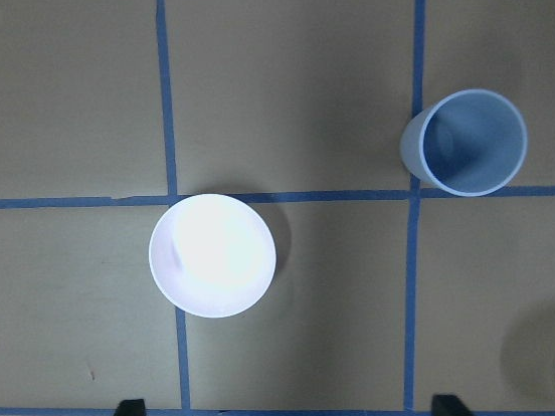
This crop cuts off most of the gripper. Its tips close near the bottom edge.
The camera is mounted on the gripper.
Move the jaws to point at the cup seen at (464, 147): how far each way? Use a full sentence. For the TCP to aim directly at the cup seen at (464, 147), the required in-plane correction is 18.5 centimetres to the right and 11.4 centimetres up.
What is the depth value of the cup seen at (464, 147)? Use a full sentence. Measured from the camera, the cup seen at (464, 147) is 42.7 centimetres away.
